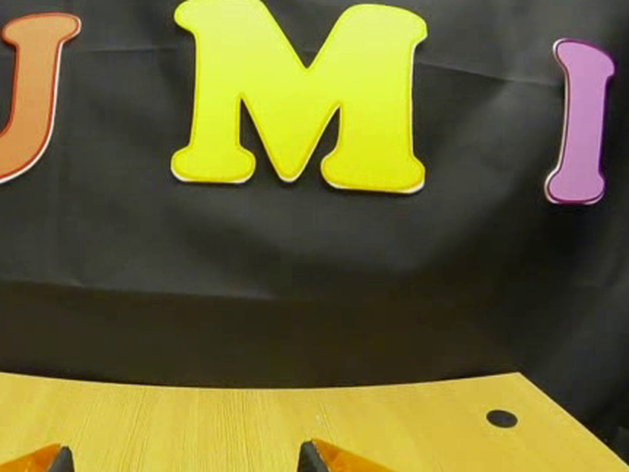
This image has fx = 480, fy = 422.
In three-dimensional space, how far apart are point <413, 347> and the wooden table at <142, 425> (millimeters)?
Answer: approximately 412 millimeters
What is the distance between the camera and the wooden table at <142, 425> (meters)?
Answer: approximately 0.495 meters
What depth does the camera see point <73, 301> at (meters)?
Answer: approximately 0.563 meters
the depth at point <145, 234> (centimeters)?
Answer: approximately 57.8 centimeters
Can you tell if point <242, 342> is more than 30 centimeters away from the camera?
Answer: yes
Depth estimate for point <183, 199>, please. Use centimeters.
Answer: approximately 58.6 centimeters
